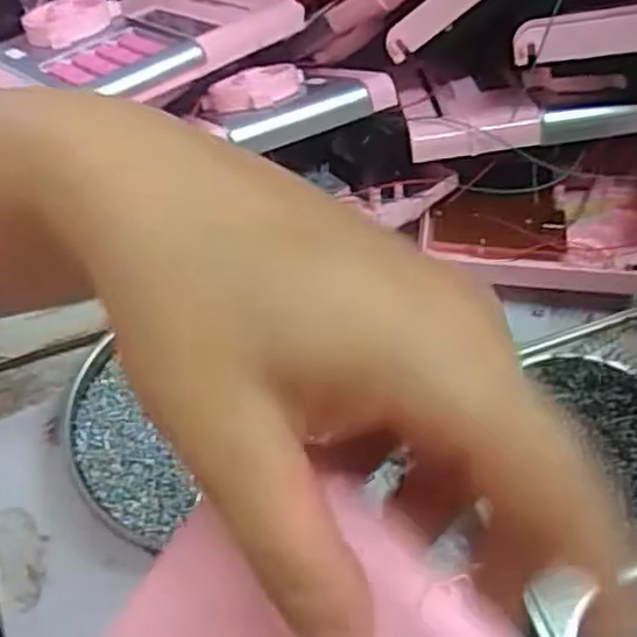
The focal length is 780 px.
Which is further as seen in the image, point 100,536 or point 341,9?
point 341,9

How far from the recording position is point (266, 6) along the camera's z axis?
43.6cm

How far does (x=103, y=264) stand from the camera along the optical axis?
6.65 inches

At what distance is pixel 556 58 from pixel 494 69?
81 mm

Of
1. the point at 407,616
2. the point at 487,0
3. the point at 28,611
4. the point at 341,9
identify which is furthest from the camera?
the point at 341,9

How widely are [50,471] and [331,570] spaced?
0.872ft

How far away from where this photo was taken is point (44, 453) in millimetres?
389

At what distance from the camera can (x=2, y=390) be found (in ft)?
1.331

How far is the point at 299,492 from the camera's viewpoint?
0.508 feet

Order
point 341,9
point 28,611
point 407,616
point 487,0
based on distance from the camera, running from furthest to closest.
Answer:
point 341,9, point 487,0, point 28,611, point 407,616

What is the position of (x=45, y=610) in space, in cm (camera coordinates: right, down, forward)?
(-12.3, 13.2, 34.8)

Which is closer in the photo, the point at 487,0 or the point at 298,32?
the point at 487,0

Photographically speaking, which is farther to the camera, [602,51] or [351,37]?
[351,37]

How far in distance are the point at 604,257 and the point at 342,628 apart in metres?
0.321

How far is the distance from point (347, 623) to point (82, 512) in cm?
24.6

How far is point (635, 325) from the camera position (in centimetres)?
38.3

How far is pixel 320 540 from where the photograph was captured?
156 mm

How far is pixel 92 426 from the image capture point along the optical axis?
0.378 m

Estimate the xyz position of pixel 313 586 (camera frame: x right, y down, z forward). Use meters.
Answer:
(-0.001, 0.054, 0.156)

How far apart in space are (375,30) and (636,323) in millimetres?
224

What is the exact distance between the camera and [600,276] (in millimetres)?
410

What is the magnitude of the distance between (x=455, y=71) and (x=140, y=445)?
272 mm

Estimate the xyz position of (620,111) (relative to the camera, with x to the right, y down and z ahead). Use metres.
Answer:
(0.155, -0.106, 0.400)
